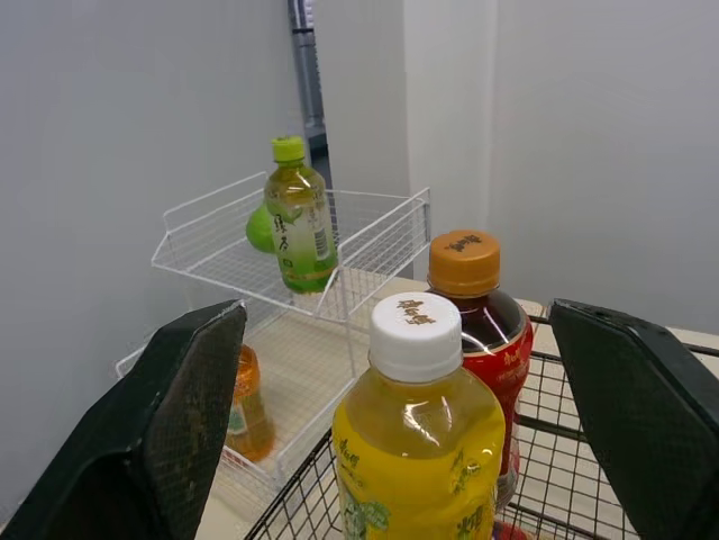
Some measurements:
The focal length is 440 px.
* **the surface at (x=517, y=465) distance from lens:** 0.238 metres.
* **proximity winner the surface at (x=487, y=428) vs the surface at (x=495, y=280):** The surface at (x=487, y=428).
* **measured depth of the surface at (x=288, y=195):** 0.422 metres.
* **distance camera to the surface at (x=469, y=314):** 0.188 metres.
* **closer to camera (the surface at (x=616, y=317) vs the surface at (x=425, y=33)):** The surface at (x=616, y=317).
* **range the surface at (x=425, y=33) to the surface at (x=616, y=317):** 0.879 metres.
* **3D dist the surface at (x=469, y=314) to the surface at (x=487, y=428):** 0.054 metres.
